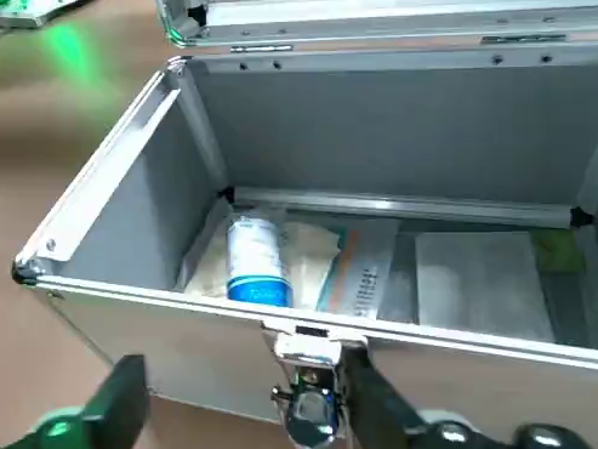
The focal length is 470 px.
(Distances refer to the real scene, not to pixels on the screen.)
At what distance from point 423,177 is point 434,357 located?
0.171m

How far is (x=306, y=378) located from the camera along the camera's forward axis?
0.148m

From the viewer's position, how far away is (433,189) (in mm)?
300

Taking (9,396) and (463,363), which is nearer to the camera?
(463,363)

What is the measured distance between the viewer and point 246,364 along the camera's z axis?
0.183 meters

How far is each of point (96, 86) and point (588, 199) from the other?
47.7 cm

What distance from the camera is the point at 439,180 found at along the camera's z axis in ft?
0.958

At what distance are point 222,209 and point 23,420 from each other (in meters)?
0.174

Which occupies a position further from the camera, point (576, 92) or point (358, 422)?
point (576, 92)

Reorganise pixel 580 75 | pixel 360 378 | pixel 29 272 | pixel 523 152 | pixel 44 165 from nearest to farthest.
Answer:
pixel 360 378 → pixel 29 272 → pixel 580 75 → pixel 523 152 → pixel 44 165

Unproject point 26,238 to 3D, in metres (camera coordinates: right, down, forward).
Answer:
(-0.219, 0.011, 0.367)

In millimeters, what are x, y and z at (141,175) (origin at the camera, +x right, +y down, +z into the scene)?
(-82, -25, 238)

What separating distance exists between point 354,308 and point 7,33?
0.687m

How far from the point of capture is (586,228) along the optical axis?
0.279 meters

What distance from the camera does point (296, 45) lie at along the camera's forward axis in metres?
0.248

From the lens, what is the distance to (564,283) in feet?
0.866

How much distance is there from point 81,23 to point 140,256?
535 millimetres

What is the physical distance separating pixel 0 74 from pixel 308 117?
0.505 metres

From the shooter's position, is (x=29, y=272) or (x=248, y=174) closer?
(x=29, y=272)

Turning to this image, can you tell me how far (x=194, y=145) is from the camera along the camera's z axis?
294 mm

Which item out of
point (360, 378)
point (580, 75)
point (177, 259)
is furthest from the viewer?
point (177, 259)

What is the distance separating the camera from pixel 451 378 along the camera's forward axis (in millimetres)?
148

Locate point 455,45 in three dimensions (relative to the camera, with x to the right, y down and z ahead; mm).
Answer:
(76, -87, 227)
